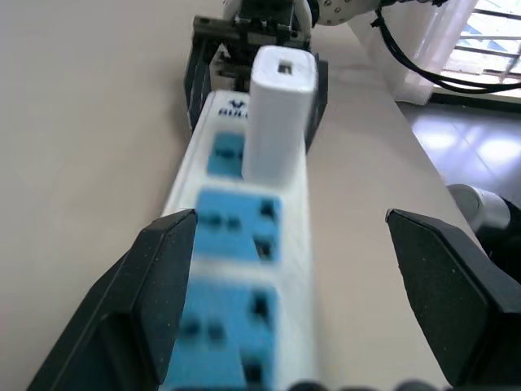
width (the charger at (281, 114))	22 mm
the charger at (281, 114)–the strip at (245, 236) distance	46 mm
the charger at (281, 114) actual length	53 mm
